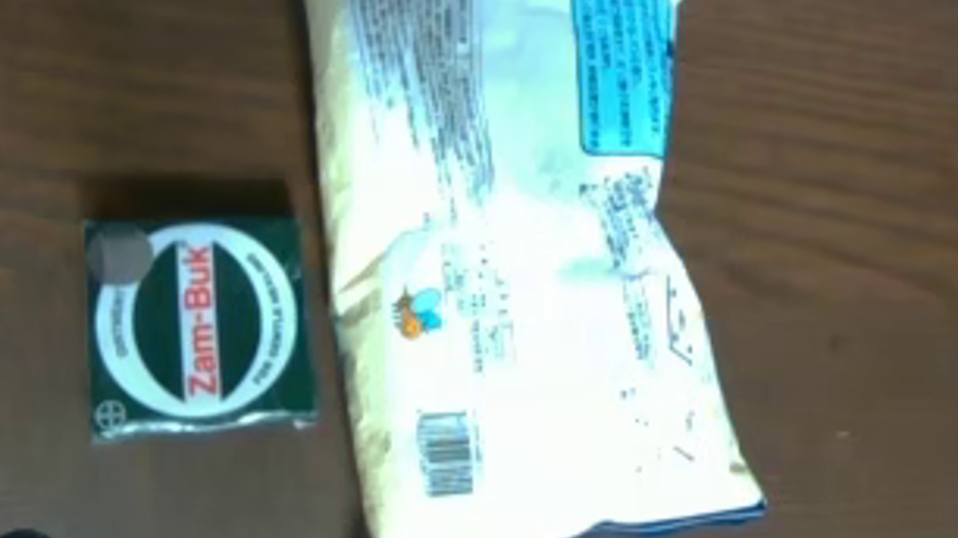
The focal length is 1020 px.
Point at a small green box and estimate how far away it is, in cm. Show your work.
Pixel: (198, 279)
Edges: (91, 332), (303, 322)
Apparent size = sqrt((303 - 91)^2 + (332 - 322)^2) = 212 px
True size ≈ 5.9 cm
Depth = focal length * true size / apparent size = 1020 * 5.9 / 212 = 28.4 cm
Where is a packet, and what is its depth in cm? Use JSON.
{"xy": [540, 414], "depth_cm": 30.3}
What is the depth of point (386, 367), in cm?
30.7
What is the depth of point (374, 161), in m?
0.303
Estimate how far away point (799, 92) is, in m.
0.409
